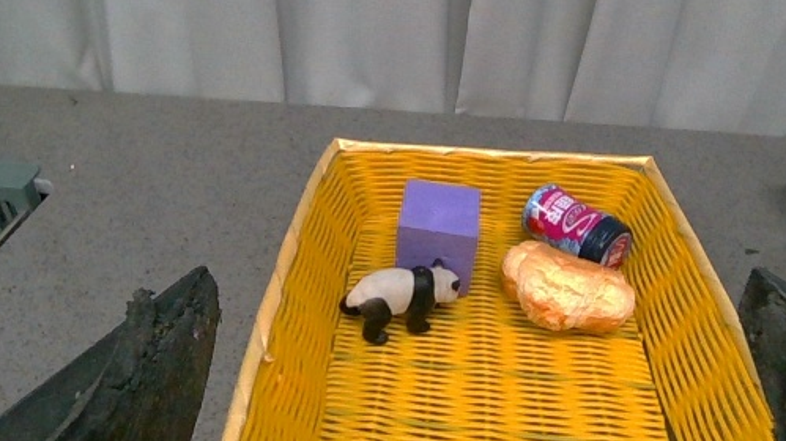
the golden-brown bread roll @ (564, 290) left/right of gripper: right
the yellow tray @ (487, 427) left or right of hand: right
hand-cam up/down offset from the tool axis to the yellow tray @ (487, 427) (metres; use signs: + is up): -0.264
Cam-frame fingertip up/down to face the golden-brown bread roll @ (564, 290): down
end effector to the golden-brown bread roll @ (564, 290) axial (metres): 0.249
